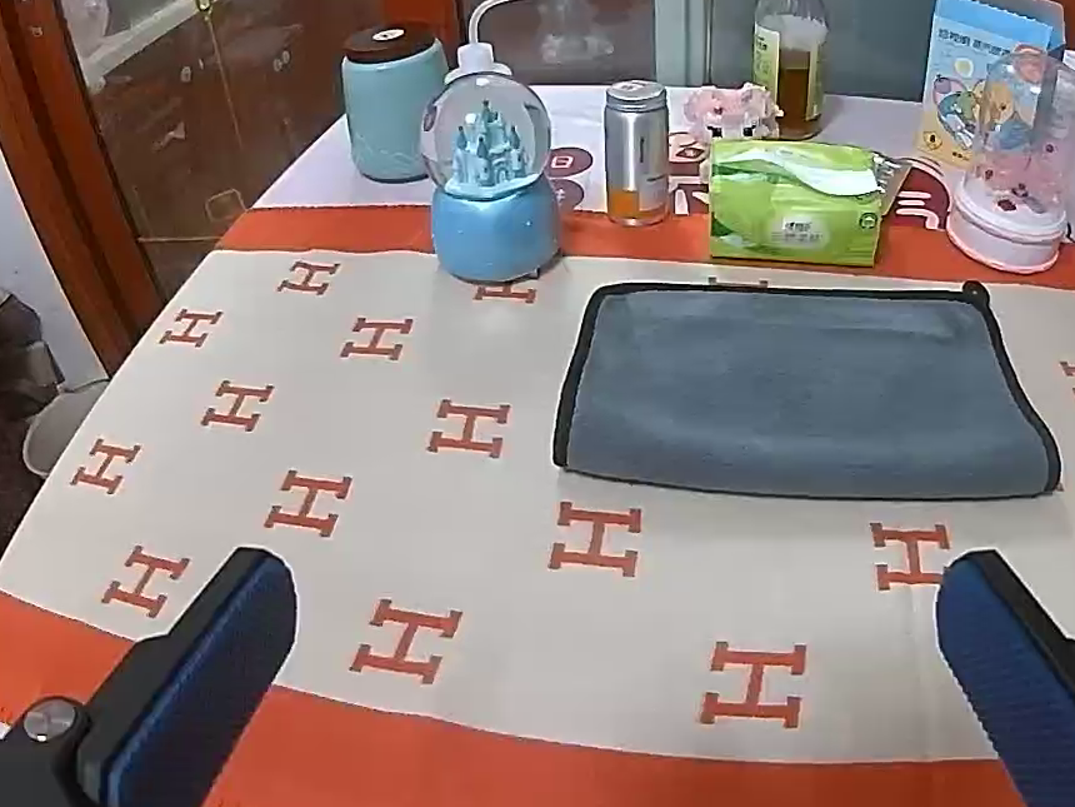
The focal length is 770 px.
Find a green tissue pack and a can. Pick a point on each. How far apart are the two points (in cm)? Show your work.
Green tissue pack: pixel (795, 218), depth ≈ 56.2 cm
Can: pixel (635, 152), depth ≈ 60.8 cm
Gap in the image plane ≈ 13.3 cm
Depth gap = 60.8 − 56.2 = 4.6 cm
Total distance = √(gap in the image plane² + depth gap²) = √(13.3² + 4.6²) = 14.1 cm
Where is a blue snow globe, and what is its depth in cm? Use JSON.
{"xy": [491, 193], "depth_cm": 55.2}
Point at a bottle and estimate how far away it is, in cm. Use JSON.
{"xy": [789, 43], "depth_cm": 69.9}
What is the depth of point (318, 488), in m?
0.441
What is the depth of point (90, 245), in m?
1.194
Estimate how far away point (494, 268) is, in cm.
57.1
